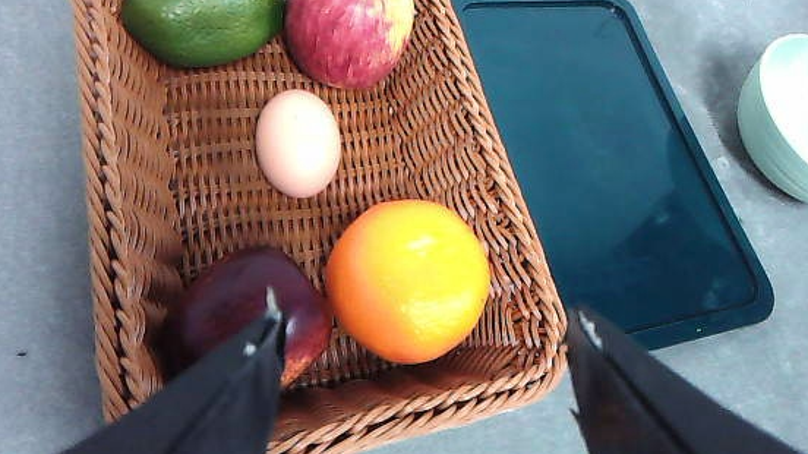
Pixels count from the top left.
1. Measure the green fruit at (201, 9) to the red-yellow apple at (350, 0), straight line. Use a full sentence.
Between the green fruit at (201, 9) and the red-yellow apple at (350, 0), the distance is 7.6 cm.
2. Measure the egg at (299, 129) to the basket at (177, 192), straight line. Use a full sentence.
Between the egg at (299, 129) and the basket at (177, 192), the distance is 7.1 cm.
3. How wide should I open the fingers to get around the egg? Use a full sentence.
The span of the egg from edge to edge is 4.2 cm.
